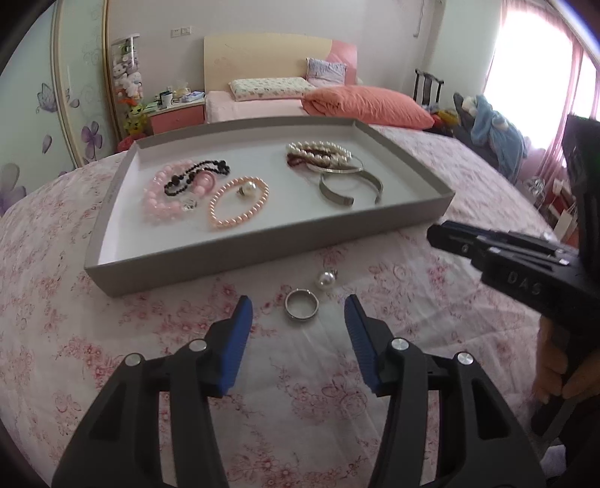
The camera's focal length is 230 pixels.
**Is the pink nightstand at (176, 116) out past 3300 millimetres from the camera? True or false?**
False.

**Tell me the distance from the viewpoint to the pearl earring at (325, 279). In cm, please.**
14.7 centimetres.

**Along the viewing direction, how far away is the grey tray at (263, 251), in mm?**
Roughly 146 millimetres.

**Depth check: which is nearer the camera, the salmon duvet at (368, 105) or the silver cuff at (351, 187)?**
I'd say the silver cuff.

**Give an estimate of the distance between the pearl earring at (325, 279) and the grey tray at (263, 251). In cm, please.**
About 4.4 centimetres, straight-line.

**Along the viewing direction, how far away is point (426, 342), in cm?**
The camera is 12.7 centimetres from point (426, 342).

